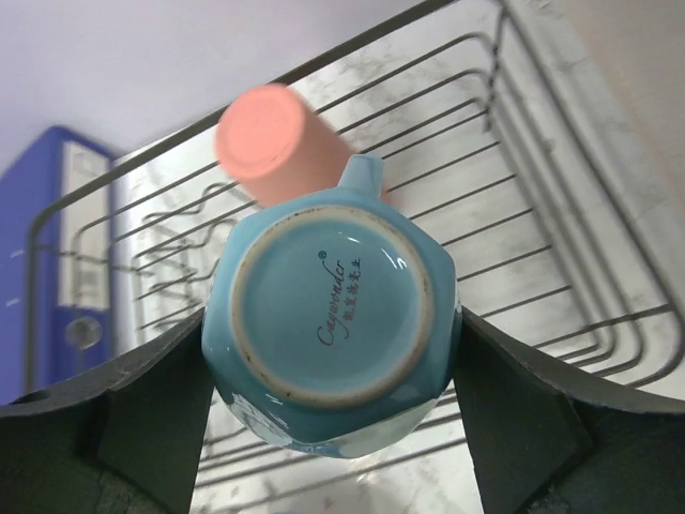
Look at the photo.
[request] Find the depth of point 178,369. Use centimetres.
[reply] The estimated depth of point 178,369 from the camera is 10.6 cm.
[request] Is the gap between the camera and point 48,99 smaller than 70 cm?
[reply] Yes
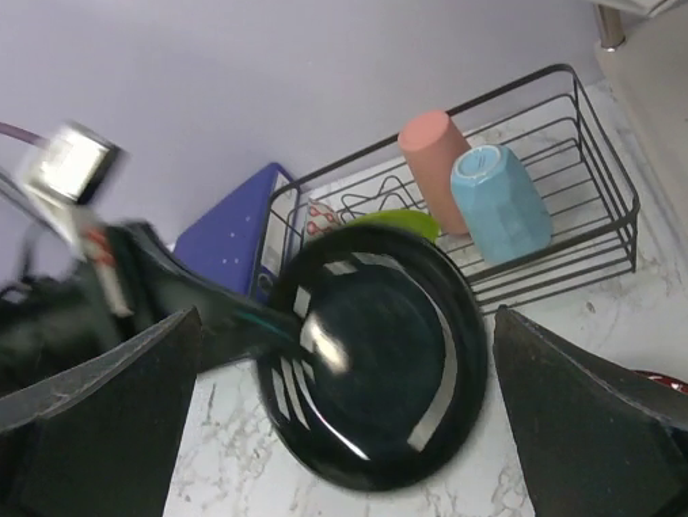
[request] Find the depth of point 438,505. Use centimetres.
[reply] The estimated depth of point 438,505 from the camera is 46.8 cm.
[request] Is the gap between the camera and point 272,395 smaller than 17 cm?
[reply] No
